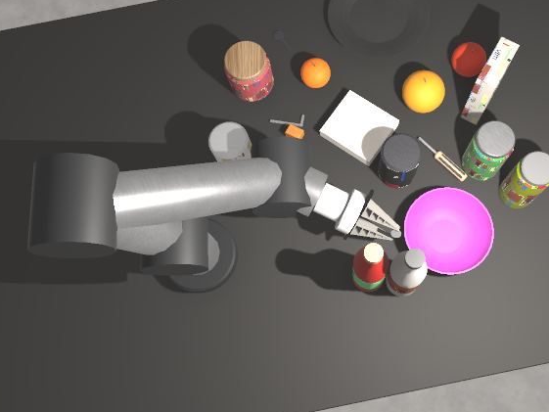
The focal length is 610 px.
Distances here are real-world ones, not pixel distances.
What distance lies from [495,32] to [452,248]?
476 millimetres

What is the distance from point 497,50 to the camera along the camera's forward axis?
3.442 ft

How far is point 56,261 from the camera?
1214 mm

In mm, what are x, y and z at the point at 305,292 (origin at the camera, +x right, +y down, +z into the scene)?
(59, 162, 1141)

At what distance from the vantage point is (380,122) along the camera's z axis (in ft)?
3.889

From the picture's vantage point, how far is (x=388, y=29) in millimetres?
1264

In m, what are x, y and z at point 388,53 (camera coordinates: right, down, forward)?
(0.235, -0.316, 1.236)

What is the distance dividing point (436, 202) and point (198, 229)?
0.462 m

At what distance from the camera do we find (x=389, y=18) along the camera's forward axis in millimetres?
1271

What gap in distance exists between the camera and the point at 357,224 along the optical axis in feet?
3.483

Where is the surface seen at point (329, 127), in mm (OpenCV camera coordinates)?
(109, -155, 1195)

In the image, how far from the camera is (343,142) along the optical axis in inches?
46.58

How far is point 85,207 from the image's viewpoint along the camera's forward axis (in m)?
0.779

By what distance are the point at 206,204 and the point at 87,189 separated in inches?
7.49

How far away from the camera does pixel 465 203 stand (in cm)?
112.0

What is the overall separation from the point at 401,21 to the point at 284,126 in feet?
1.121

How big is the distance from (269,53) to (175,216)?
532 mm
